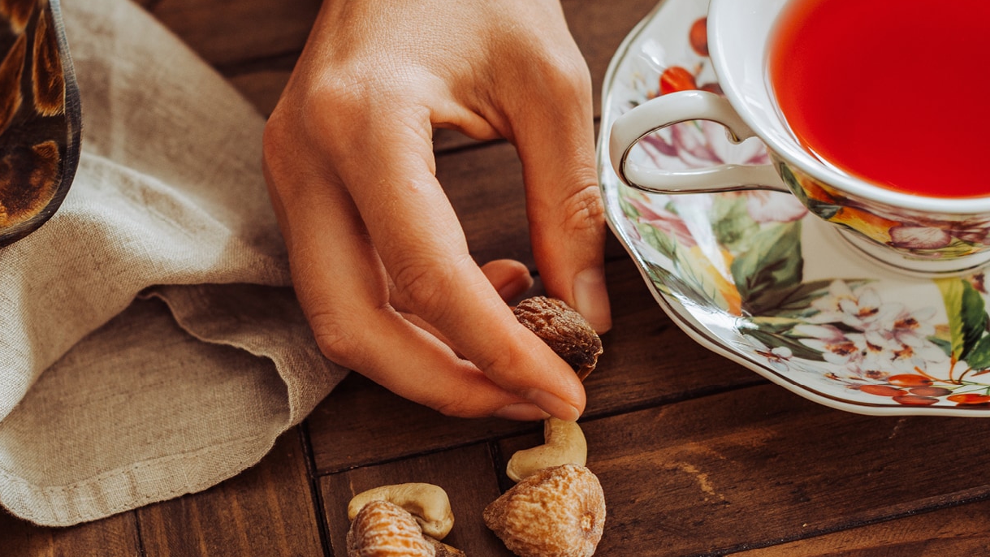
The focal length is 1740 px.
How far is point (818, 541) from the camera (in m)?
0.42
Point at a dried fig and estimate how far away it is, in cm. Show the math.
Position in the image: (551, 517)
Edges: (492, 531), (603, 505)
Span in the image = √((603 - 492)² + (531 - 505)²) = 114 px
True span ≈ 2.7 cm
Distance = focal length × true span / span in the image = 1740 × 2.7 / 114 = 41.2 cm
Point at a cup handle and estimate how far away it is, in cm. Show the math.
Position in the image: (685, 178)
Edges: (611, 129), (789, 189)
Span in the image = √((789 - 611)² + (189 - 129)²) = 188 px
True span ≈ 4.4 cm
Distance = focal length × true span / span in the image = 1740 × 4.4 / 188 = 40.7 cm
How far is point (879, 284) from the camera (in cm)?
42.9
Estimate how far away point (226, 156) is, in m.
0.49
